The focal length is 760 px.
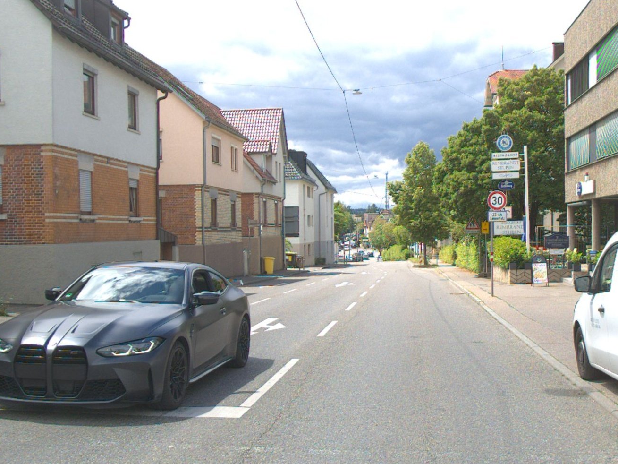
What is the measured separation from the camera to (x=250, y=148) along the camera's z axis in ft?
171

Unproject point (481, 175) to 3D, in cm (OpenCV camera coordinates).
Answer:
(896, -282, 3915)

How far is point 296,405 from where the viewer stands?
799cm

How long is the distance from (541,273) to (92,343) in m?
23.9

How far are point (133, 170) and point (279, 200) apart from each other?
3075 cm

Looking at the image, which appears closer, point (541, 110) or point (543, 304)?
point (543, 304)

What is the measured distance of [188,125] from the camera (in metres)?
36.8

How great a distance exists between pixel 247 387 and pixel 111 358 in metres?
2.33

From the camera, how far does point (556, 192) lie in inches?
1543

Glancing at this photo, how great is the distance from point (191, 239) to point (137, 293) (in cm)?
2724

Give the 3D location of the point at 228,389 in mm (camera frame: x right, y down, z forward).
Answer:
(-949, 1780, 9121)

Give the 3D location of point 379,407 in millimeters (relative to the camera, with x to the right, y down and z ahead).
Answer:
(733, 1737, 7880)

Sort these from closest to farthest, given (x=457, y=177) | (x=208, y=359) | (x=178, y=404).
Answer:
(x=178, y=404) → (x=208, y=359) → (x=457, y=177)

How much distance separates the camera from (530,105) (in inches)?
1586

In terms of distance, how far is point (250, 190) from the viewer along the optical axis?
164 feet

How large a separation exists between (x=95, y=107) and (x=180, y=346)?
18558 millimetres

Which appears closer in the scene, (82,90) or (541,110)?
(82,90)

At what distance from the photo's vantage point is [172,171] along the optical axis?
121 feet

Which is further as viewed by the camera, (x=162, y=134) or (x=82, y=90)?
(x=162, y=134)

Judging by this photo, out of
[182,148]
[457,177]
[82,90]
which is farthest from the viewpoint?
[457,177]

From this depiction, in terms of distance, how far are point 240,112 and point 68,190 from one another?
3492 cm

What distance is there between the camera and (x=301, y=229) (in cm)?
7270

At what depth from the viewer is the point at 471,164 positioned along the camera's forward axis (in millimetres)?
40200
